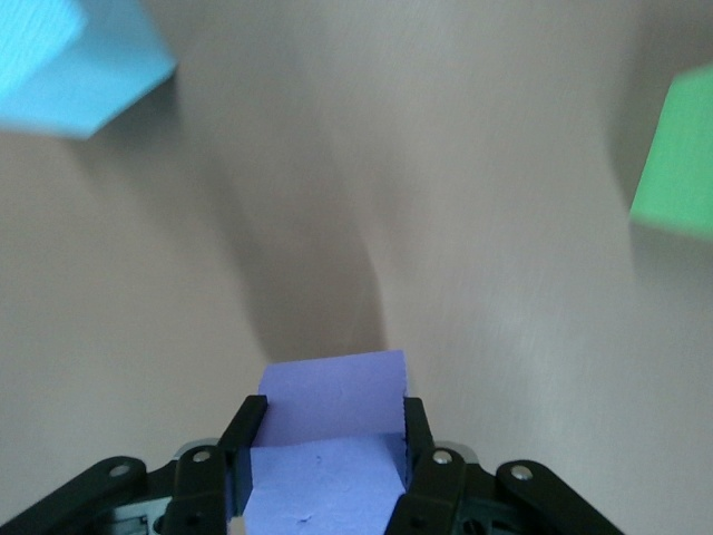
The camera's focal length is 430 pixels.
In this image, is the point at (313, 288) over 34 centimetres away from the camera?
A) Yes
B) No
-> B) No
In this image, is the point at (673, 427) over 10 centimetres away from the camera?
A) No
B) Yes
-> B) Yes
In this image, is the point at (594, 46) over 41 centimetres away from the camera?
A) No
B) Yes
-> A) No
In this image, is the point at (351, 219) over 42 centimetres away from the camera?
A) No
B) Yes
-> A) No
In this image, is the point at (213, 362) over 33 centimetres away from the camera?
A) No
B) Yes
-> A) No
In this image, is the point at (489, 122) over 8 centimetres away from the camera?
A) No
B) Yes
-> B) Yes
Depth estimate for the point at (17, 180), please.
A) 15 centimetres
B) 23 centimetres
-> B) 23 centimetres
